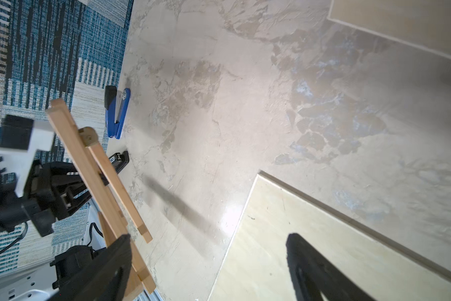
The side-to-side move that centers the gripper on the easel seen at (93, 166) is 14 centimeters to the left.
